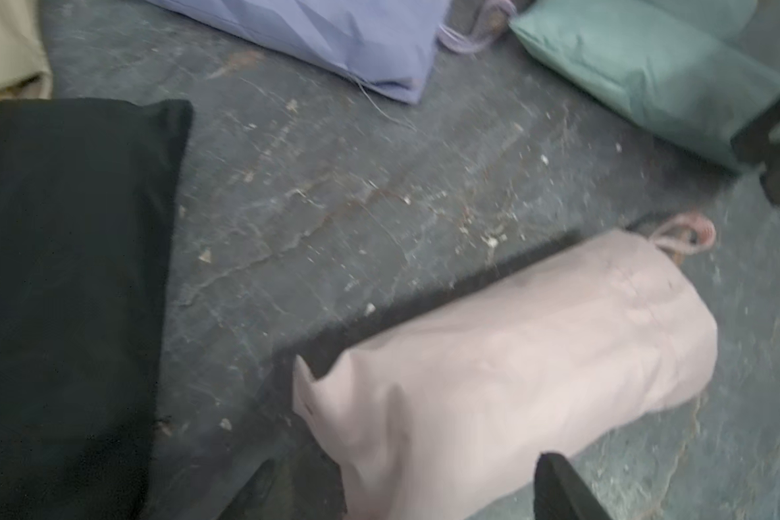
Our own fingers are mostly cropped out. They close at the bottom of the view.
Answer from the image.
Euclidean distance to the black fabric at <21, 478> from fingertips (millimetres) = 114
